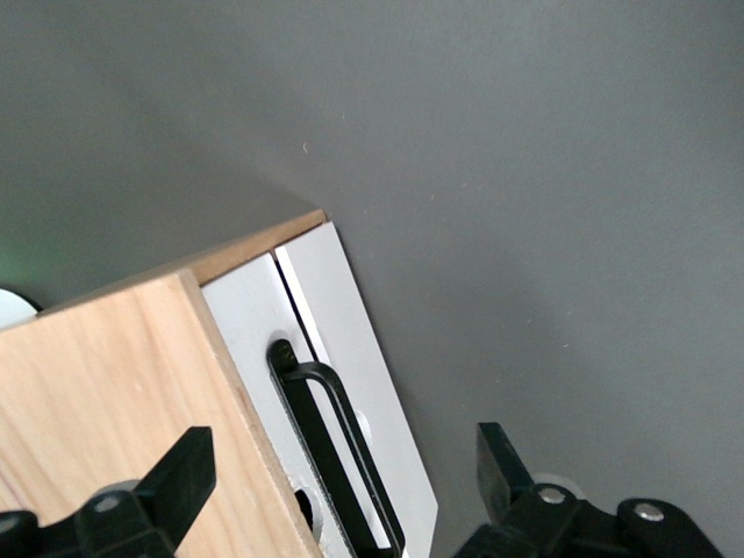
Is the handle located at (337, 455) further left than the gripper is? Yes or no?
Yes
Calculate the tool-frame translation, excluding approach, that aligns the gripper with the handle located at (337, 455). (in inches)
0.6 inches to the left and 2.7 inches down
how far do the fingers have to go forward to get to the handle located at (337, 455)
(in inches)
Approximately 5.5 inches
